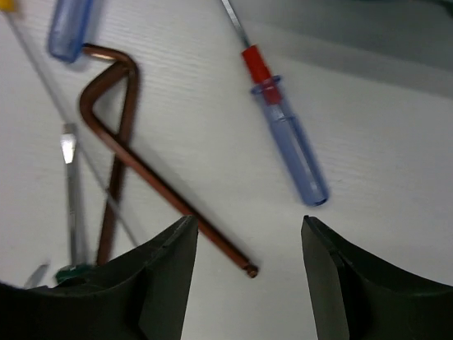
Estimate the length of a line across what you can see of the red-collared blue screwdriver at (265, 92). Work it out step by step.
Actual size ~ 2.1 cm
Edge pixels: (254, 98), (280, 87)
Apparent size = sqrt((280 - 254)**2 + (98 - 87)**2) = 28 px
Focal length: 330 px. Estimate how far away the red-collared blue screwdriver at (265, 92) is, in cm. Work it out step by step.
Depth = focal length * actual size / apparent size = 330 * 2.1 / 28 = 24.8 cm
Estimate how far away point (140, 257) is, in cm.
9.5
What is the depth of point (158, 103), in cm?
23.1
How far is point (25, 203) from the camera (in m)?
0.227
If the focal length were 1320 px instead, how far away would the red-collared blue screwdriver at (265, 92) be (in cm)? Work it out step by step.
Depth = focal length * actual size / apparent size = 1320 * 2.1 / 28 = 99.0 cm
